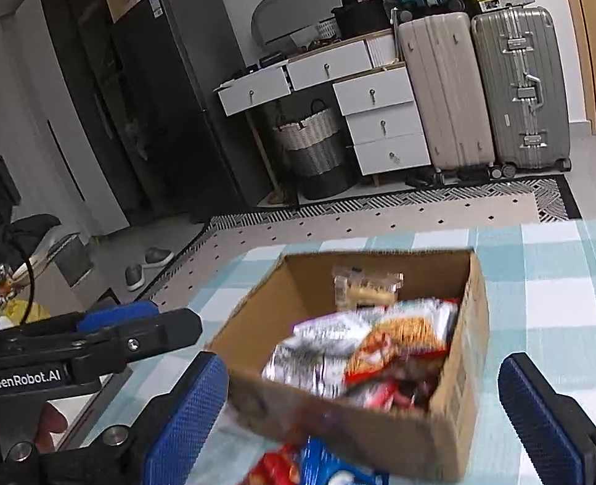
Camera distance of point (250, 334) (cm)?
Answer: 37.1 cm
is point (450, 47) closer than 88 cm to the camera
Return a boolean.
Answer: false
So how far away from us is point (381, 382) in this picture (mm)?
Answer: 294 mm
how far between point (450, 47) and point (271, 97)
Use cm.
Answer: 104.3 cm
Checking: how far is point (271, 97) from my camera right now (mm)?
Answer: 2091 mm
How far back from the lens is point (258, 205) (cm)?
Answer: 256.6 cm
